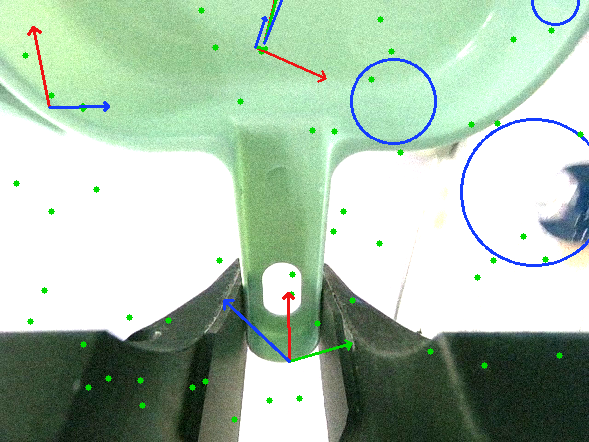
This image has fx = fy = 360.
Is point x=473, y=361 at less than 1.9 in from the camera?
yep
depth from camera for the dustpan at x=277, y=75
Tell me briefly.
The dustpan at x=277, y=75 sits 4.0 in from the camera.
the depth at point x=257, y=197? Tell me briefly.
The camera depth at point x=257, y=197 is 3.8 in.
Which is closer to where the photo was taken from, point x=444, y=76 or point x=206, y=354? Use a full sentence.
Checking point x=444, y=76 against point x=206, y=354, the one with less depth is point x=206, y=354.
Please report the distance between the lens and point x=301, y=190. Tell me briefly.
From the lens, point x=301, y=190 is about 3.8 in away.
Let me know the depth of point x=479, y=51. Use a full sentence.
From where the picture was taken, point x=479, y=51 is about 4.0 in away.
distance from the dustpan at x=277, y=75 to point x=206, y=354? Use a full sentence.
The Euclidean distance from the dustpan at x=277, y=75 to point x=206, y=354 measures 3.0 in.
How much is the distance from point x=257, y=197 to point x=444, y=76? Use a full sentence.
The actual distance between point x=257, y=197 and point x=444, y=76 is close to 2.5 in.
